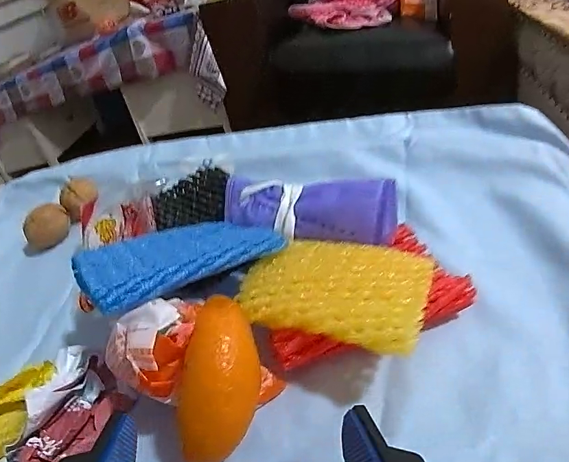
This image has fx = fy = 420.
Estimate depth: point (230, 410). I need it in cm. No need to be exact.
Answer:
Somewhere near 13 centimetres.
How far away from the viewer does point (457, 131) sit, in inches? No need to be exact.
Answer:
It's 11 inches away.
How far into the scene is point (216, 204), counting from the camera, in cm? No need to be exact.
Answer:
That's 26 centimetres.
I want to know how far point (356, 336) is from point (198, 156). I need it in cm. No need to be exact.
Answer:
Best guess: 23 centimetres.
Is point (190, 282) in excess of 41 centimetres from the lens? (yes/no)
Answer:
No.
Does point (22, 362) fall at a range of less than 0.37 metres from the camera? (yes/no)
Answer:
Yes.
